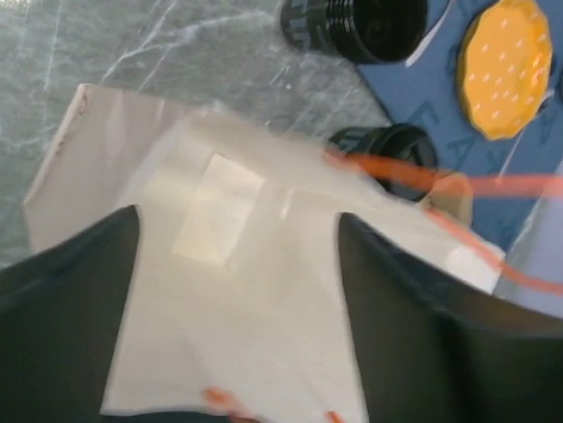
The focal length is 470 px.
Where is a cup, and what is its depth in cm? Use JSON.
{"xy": [364, 14], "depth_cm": 44.5}
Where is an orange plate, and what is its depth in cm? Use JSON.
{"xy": [507, 54], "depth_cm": 65.5}
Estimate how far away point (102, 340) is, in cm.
11.3
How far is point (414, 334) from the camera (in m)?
0.075
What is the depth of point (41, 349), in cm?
8.2
